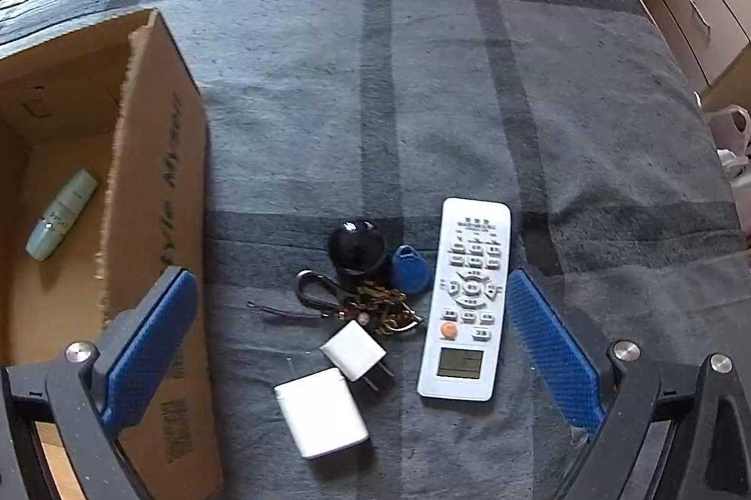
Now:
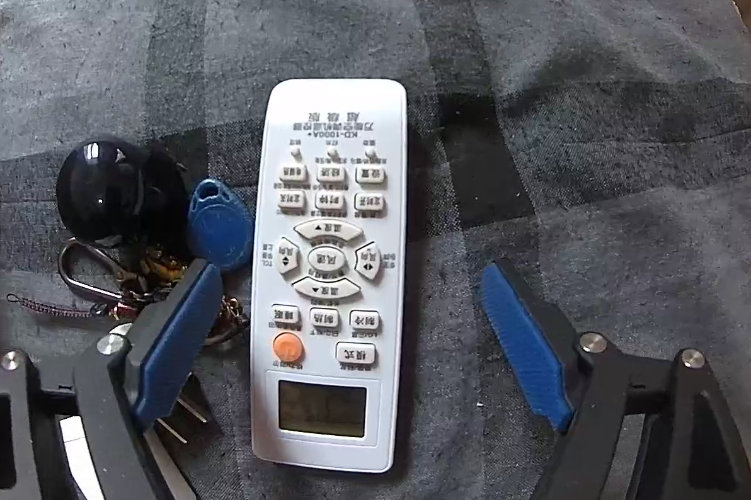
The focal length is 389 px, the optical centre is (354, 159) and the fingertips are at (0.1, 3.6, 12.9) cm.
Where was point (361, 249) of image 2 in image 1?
[487, 283]
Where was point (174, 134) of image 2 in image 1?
[383, 218]
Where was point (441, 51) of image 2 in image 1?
[525, 188]
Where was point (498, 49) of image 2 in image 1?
[552, 187]
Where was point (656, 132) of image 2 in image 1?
[635, 235]
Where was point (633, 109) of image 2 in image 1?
[622, 222]
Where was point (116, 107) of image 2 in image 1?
[340, 195]
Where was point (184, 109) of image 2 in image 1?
[389, 205]
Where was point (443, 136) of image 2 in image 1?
[522, 233]
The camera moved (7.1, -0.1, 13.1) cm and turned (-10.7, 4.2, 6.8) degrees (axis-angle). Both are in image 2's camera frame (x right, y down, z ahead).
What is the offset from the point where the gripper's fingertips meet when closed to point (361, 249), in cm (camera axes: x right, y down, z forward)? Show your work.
Same point in image 1: (487, 283)
Lens distortion: too large to triangulate
Depth ≈ 11.2 cm
Right of the camera = (x − centre x) × depth ÷ focal length = (361 − 354) × 11.2 ÷ 389 = 0.2 cm
Down from the camera = (y − centre y) × depth ÷ focal length = (249 − 159) × 11.2 ÷ 389 = 2.6 cm
Offset = (right, down, depth) − fingertips = (0.2, 2.6, 11.2) − (0.1, 3.6, 12.9) = (0.1, -1.0, -1.7) cm
Between the fingers? maybe
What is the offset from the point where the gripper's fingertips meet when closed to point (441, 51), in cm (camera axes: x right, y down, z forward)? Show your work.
Same point in image 1: (525, 188)
Lens distortion: too large to triangulate
Depth ≈ 14.6 cm
Right of the camera ≈ 3.4 cm
Down from the camera ≈ -4.2 cm
Offset = (right, down, depth) − fingertips = (3.4, -4.2, 14.6) − (0.1, 3.6, 12.9) = (3.3, -7.8, 1.7) cm
Between the fingers? no
